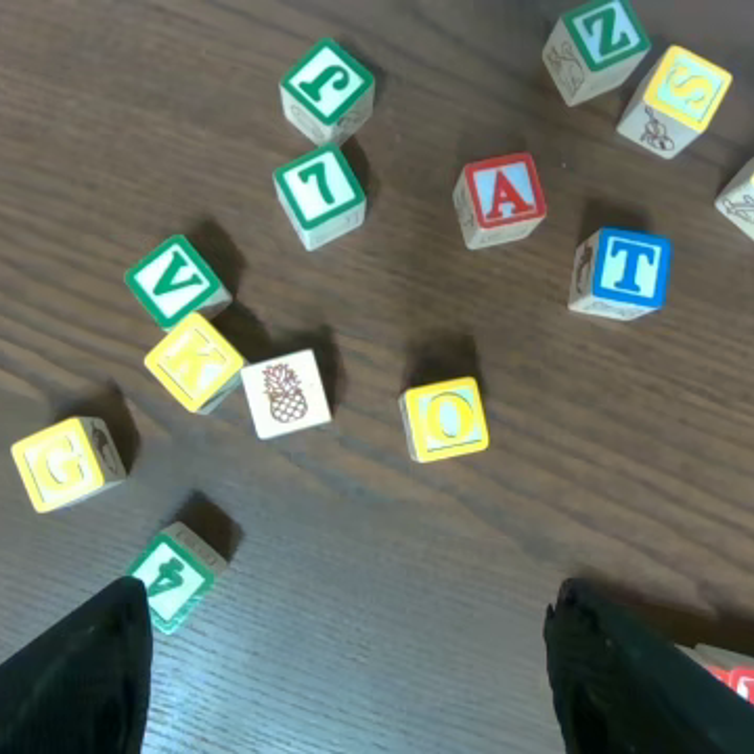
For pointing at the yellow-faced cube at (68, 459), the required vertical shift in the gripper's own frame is down.
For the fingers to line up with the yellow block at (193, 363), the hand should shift 6 cm left.
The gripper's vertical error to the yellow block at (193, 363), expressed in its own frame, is 4 cm down.
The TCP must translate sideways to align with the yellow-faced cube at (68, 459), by 11 cm left.
